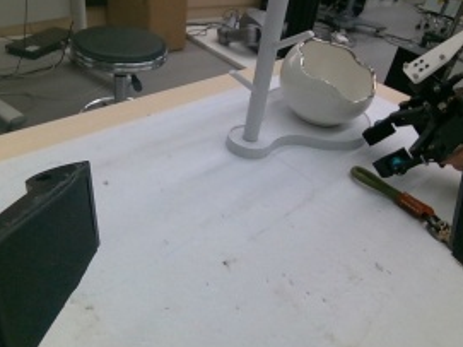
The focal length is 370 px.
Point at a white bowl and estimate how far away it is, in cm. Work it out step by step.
Location: (342, 98)
Opposite edges: (289, 53), (359, 113)
Size in pixels = sqrt((359 - 289)^2 + (113 - 53)^2) = 92 px
Actual size: about 12.2 cm
Depth = focal length * actual size / size in pixels = 370 * 12.2 / 92 = 49.1 cm
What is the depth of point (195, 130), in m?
0.49
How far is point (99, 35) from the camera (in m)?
1.26
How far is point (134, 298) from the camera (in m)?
0.29
